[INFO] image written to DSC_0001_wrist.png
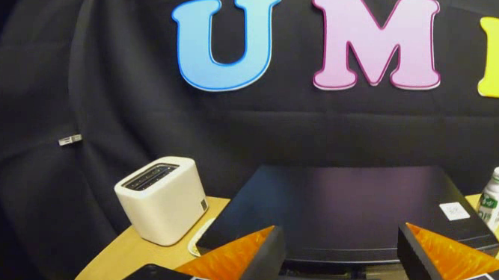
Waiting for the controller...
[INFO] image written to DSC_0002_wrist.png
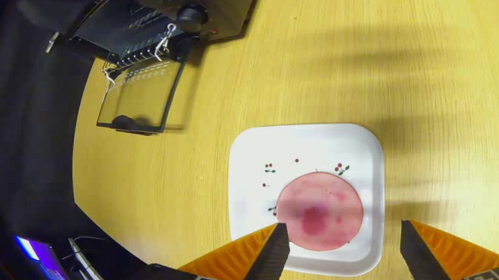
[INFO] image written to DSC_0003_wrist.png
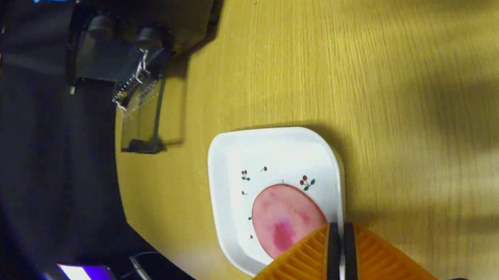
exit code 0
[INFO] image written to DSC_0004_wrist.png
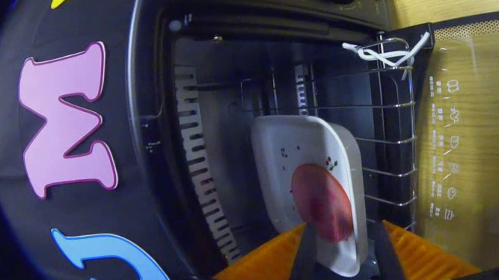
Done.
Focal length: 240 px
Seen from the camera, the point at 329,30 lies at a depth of 0.121 m.
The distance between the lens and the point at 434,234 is 0.164 m.
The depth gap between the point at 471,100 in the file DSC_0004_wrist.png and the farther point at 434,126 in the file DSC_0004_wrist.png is 0.031 m.
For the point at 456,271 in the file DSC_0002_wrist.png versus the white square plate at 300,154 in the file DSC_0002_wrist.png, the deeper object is the white square plate at 300,154 in the file DSC_0002_wrist.png.
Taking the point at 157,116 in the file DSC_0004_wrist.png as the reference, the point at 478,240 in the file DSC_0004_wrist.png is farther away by 0.035 m.
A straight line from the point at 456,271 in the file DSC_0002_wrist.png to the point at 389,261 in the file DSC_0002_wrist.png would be 0.142 m long.
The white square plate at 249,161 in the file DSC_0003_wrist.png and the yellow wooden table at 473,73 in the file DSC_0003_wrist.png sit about 0.191 m from each other.
